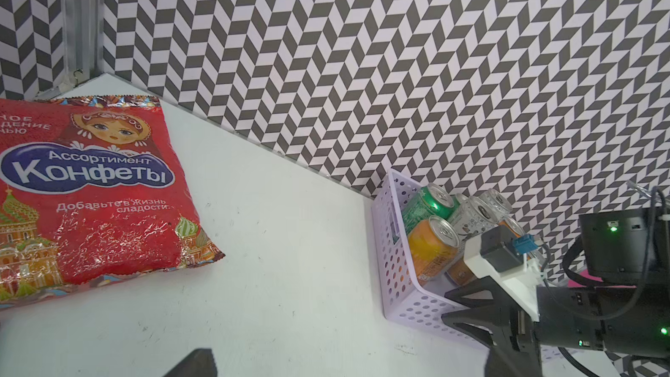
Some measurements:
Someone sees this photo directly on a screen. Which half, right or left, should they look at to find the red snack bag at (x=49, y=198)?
left
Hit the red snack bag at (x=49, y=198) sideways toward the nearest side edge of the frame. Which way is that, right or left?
left
